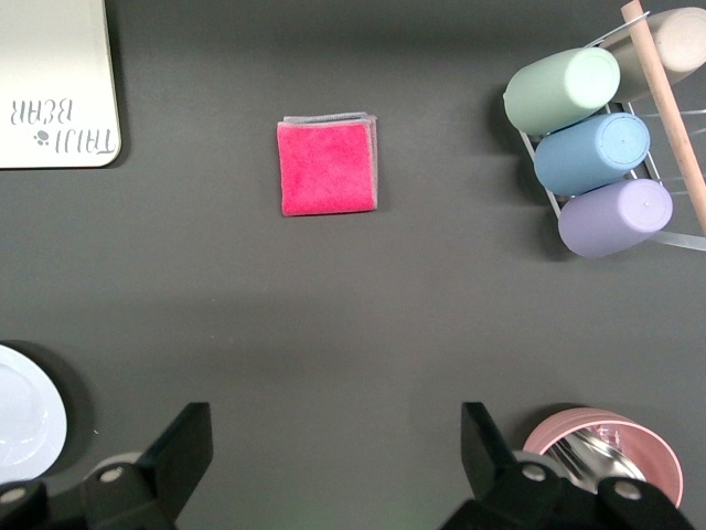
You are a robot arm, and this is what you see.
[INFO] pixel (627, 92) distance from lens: 44cm.
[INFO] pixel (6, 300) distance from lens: 60cm.
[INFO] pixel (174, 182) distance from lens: 56cm.
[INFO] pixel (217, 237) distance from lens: 57cm.
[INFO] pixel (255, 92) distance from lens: 53cm.
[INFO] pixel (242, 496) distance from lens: 64cm.
